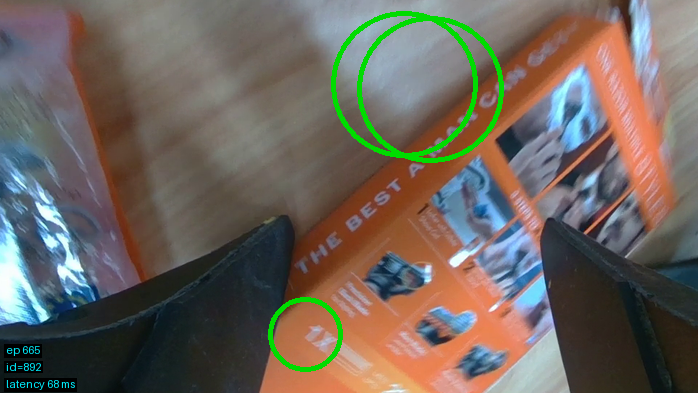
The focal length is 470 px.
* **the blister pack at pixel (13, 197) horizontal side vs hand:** left
